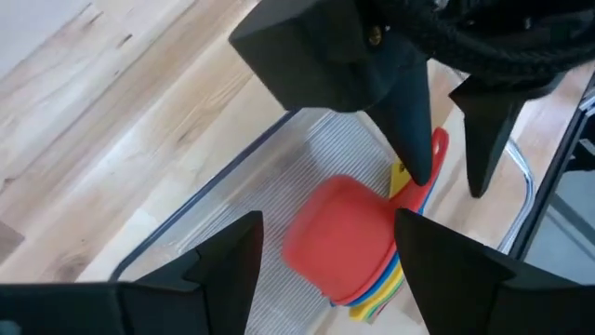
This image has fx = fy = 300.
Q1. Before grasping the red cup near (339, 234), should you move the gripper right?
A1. yes

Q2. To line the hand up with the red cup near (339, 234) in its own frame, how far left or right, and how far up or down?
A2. Shift 1 cm right and 5 cm down.

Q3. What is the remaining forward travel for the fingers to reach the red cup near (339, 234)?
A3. 7 cm along the approach axis.

